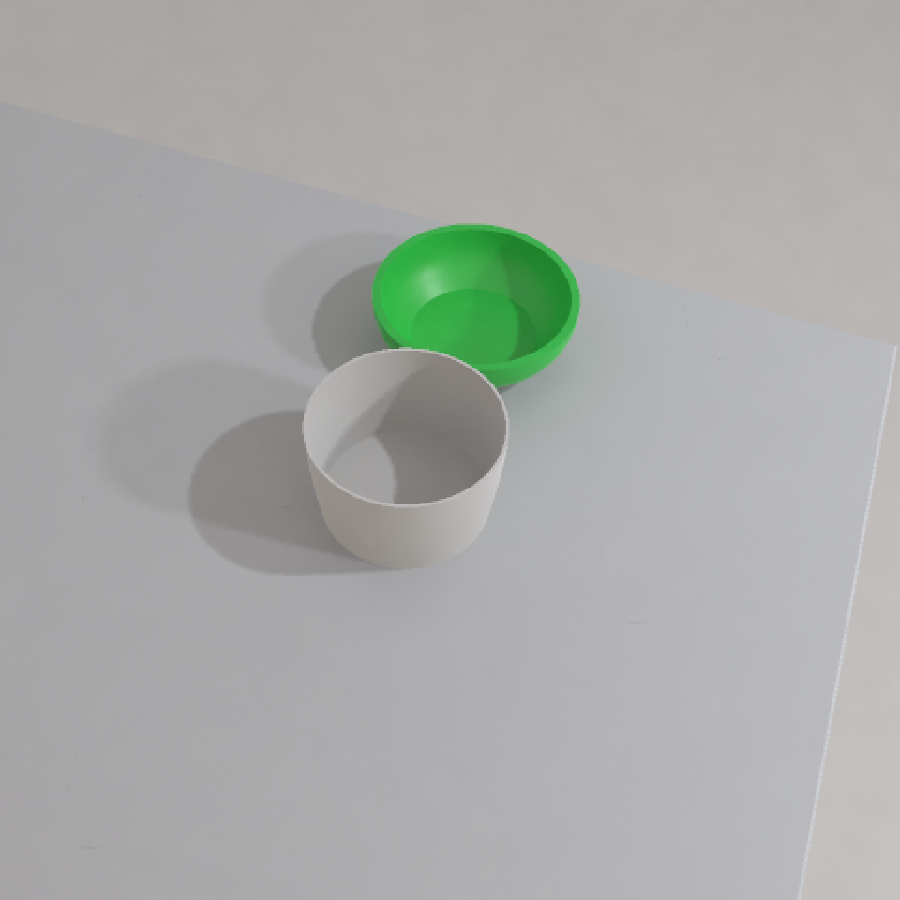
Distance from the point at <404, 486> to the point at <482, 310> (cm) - 13.8 cm
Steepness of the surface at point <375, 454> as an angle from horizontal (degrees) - 0 degrees
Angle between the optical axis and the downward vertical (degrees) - 38 degrees
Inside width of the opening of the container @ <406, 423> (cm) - 9.8 cm
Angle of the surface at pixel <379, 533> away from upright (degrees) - 5 degrees
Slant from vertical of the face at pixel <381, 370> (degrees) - 3 degrees
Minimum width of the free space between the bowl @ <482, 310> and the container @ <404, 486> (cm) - 1.5 cm
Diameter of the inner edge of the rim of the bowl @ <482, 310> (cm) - 10.9 cm
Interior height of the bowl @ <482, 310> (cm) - 3.2 cm
